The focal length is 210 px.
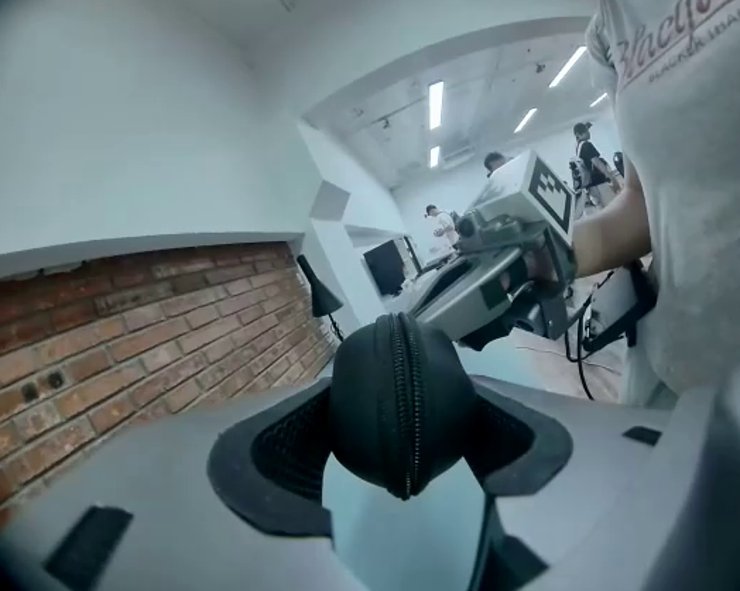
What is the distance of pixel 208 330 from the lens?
2.067 feet

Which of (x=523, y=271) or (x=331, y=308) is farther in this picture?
(x=331, y=308)

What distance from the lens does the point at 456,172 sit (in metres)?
4.134

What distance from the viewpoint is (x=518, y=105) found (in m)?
2.592

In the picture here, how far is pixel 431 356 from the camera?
8.9 centimetres

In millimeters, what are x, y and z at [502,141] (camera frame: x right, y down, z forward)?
(2774, -3271, 3340)

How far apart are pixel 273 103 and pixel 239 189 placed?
91.9 centimetres

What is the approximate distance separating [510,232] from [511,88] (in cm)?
458.3

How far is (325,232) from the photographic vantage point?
4.178 feet

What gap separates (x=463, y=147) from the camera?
384.1cm

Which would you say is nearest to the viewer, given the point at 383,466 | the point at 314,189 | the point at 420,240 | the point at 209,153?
the point at 383,466

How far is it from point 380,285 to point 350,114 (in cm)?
240.9

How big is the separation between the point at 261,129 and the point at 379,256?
59.06 inches

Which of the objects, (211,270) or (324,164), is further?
(324,164)

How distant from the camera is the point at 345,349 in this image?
0.106m

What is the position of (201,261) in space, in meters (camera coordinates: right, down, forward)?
(-0.614, -0.108, 0.673)

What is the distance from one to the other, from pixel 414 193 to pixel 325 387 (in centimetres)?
505.0

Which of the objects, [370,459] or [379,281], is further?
[379,281]

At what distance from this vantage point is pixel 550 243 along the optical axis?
0.402 feet

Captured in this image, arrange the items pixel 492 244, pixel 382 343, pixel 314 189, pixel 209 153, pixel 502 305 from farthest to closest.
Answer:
1. pixel 314 189
2. pixel 209 153
3. pixel 492 244
4. pixel 502 305
5. pixel 382 343

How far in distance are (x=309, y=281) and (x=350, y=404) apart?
804 millimetres

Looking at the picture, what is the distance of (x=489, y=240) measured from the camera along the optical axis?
0.162 metres

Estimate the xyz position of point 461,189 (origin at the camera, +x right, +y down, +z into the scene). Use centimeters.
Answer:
(203.0, -238.3, 416.8)
